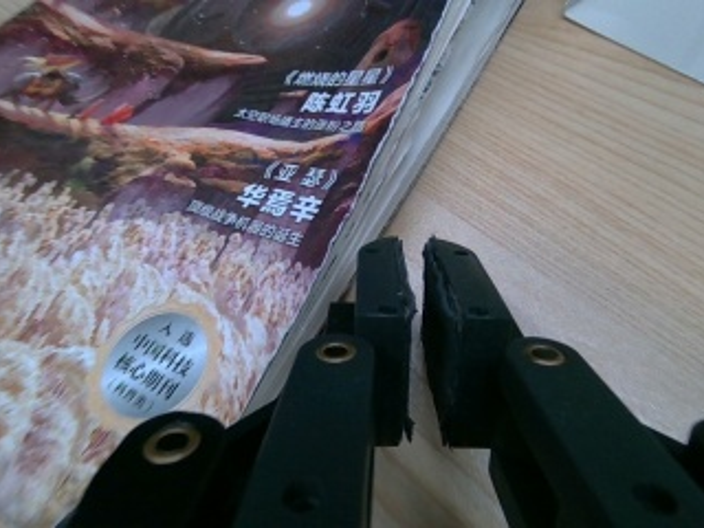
I'm trying to figure out if the point at (x=610, y=108) or the point at (x=163, y=390) is closer to the camera. Which? -> The point at (x=163, y=390).
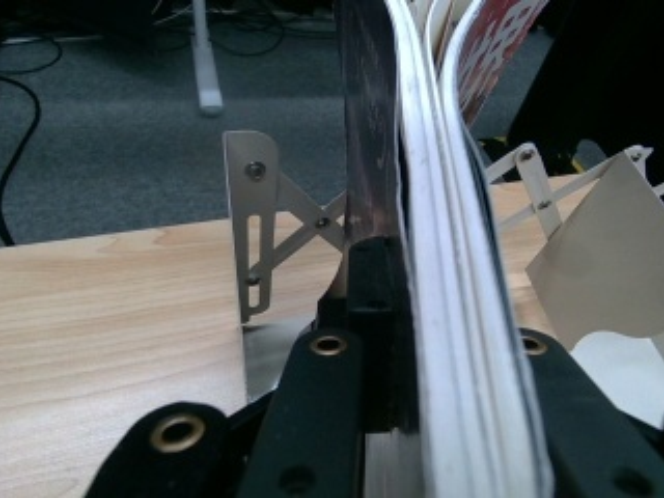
I'm trying to figure out if the point at (x=586, y=310) or the point at (x=337, y=399) is closer to the camera. Which? -> The point at (x=337, y=399).
